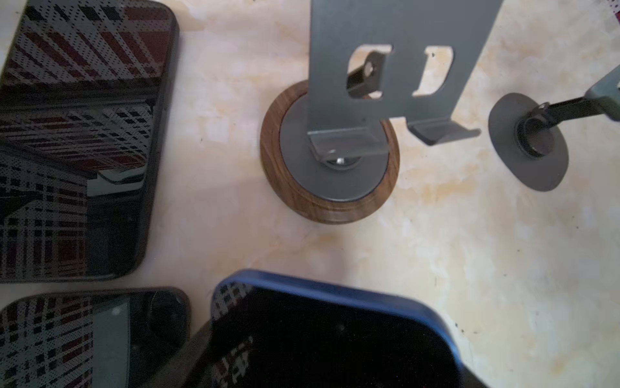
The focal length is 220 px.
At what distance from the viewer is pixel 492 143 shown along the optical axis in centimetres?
18.1

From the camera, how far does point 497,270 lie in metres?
0.154

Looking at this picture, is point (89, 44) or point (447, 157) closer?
point (89, 44)

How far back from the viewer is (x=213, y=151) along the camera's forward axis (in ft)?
0.421

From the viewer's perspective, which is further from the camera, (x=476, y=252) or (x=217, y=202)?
(x=476, y=252)

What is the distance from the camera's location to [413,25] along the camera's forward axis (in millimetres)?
67

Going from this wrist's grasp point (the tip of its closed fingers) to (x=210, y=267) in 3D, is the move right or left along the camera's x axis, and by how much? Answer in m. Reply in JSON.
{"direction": "left", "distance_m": 0.054}

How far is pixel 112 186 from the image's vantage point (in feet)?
0.360

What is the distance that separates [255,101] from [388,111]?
0.093m

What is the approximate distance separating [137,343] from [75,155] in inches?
3.62

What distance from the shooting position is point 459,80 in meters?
0.086

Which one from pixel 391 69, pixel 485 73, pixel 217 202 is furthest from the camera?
pixel 485 73

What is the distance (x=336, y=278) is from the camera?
128 mm

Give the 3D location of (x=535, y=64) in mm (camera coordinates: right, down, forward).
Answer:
(222, -120, 219)

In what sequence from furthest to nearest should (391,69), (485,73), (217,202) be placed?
(485,73) > (217,202) > (391,69)

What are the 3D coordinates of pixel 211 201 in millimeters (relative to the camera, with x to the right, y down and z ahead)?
(-57, 5, 122)

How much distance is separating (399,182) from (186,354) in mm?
140

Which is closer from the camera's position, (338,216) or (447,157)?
(338,216)

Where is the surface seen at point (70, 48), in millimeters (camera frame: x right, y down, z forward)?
(-135, -74, 120)

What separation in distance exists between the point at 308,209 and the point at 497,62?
0.230 m

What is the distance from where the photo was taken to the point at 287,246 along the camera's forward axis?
4.94 inches

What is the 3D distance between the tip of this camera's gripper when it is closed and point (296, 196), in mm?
59

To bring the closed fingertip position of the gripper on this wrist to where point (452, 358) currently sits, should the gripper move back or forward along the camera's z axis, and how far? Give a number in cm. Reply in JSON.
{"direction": "back", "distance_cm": 3.6}

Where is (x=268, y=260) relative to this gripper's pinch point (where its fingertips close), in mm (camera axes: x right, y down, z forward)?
(-25, -15, 28)

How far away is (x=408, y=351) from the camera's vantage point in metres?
0.059

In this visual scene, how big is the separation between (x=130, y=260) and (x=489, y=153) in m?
0.250

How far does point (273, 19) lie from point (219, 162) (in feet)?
0.359
